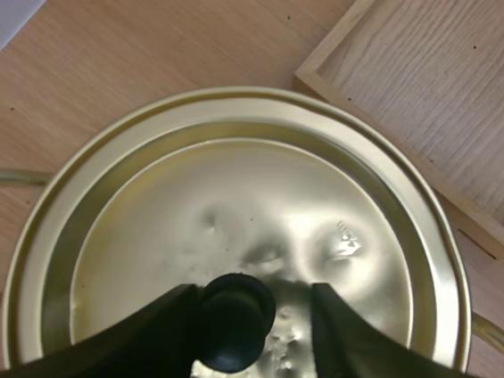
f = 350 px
Prompt: Is the width of the black knob above 0.01 m?
Response: yes

Prompt: Estimate the distance between the camera and the lid. (in m) No need to be exact. Reply in plain English.
Response: Approximately 0.13 m.

